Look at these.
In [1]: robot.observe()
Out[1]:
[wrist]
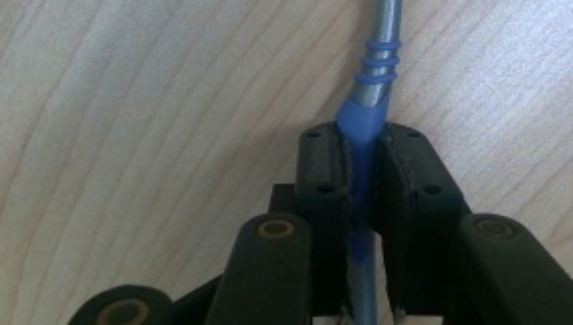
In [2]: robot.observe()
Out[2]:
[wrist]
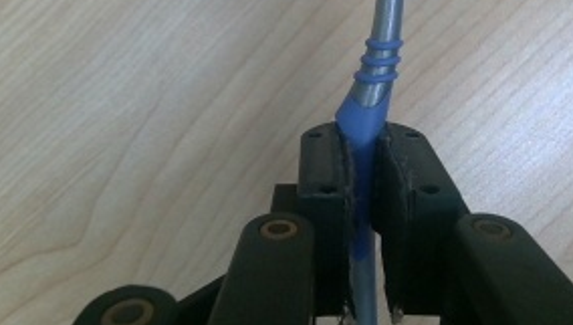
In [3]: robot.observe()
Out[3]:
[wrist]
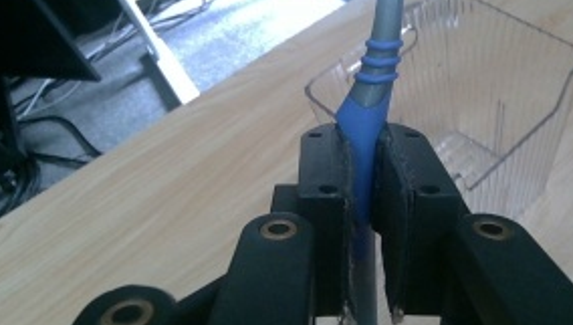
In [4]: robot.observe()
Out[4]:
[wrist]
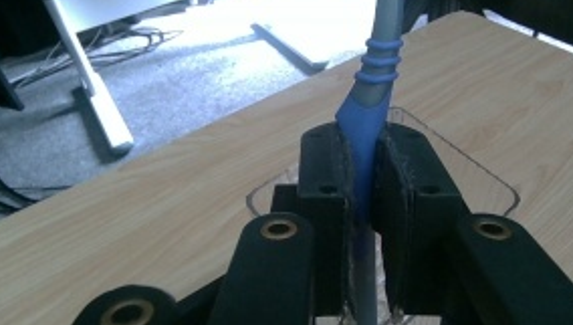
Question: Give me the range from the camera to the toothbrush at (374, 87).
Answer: ~9.3 cm

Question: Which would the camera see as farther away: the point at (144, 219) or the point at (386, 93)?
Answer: the point at (144, 219)

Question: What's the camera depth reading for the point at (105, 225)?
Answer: ~37.9 cm

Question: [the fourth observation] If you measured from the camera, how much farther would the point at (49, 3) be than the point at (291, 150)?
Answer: ~99.9 cm

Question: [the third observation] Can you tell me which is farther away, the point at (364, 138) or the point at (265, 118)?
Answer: the point at (265, 118)

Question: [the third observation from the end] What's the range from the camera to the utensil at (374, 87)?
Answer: ~9.2 cm

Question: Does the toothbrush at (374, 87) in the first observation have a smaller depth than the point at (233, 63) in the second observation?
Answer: yes

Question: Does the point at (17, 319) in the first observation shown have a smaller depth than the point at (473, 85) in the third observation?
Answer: yes

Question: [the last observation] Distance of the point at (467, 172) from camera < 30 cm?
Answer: yes

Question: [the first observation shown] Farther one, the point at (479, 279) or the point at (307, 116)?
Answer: the point at (307, 116)

